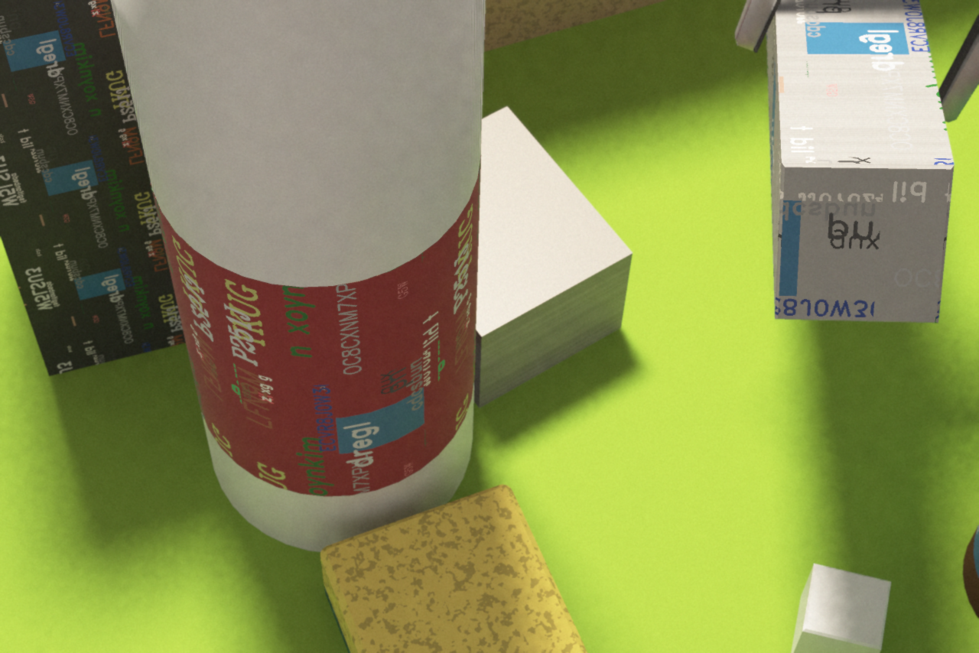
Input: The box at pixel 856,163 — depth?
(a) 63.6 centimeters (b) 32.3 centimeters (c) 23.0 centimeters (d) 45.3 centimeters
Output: (d) 45.3 centimeters
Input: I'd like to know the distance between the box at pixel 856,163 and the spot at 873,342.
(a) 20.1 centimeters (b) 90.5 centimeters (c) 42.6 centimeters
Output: (a) 20.1 centimeters
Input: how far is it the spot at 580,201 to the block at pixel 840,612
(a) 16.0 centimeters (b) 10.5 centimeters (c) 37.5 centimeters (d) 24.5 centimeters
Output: (a) 16.0 centimeters
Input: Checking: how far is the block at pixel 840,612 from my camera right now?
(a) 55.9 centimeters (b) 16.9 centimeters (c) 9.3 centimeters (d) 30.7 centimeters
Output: (a) 55.9 centimeters
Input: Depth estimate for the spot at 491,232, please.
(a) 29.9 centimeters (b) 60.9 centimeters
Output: (b) 60.9 centimeters
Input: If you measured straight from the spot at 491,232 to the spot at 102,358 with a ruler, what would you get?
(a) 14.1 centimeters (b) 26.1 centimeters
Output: (a) 14.1 centimeters
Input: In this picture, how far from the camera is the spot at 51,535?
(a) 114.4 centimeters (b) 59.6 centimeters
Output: (b) 59.6 centimeters
